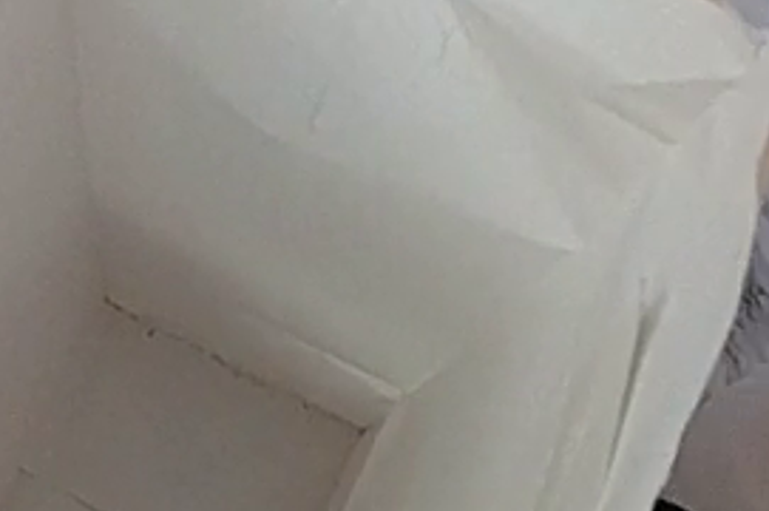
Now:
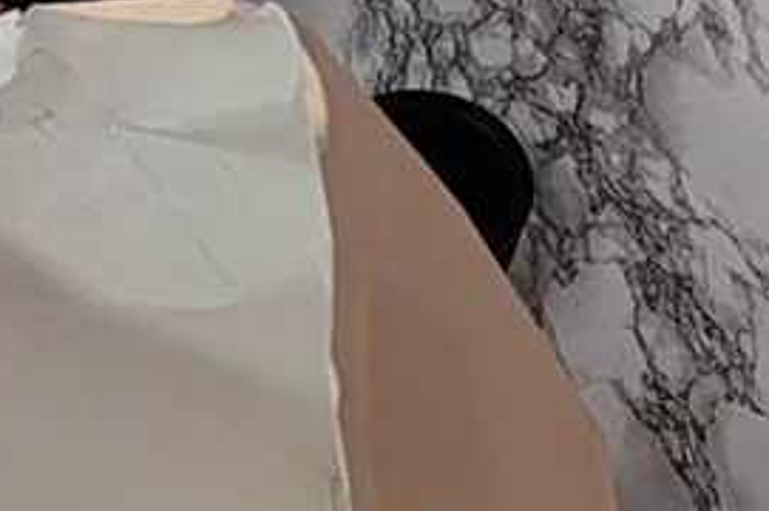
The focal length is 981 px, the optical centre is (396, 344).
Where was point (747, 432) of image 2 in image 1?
hidden
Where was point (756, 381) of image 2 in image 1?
hidden
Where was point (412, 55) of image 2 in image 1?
out of view
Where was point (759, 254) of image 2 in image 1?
hidden
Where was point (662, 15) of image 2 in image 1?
out of view
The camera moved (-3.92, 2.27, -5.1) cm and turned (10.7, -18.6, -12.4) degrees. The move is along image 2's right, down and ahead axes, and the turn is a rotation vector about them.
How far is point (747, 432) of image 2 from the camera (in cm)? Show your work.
Same point in image 1: hidden, so can't triangulate
Estimated depth ~ 40.7 cm
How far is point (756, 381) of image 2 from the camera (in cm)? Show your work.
Same point in image 1: hidden, so can't triangulate
Estimated depth ~ 41.6 cm
